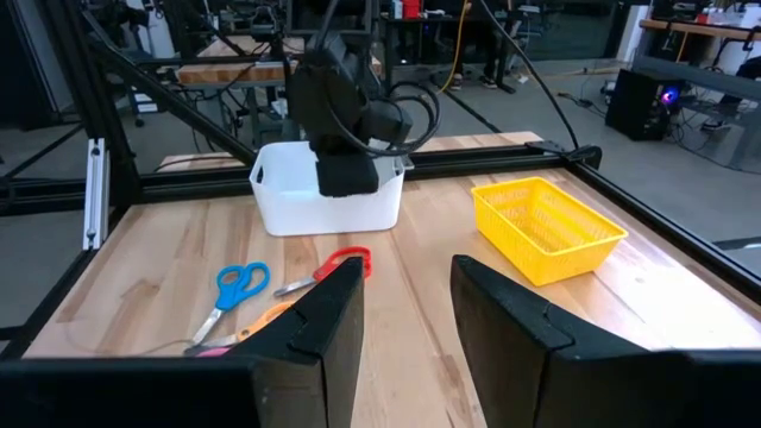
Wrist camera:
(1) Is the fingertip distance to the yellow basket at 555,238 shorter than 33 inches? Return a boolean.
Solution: true
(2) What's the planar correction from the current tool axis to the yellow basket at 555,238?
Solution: right by 8.5 inches, then down by 6.0 inches
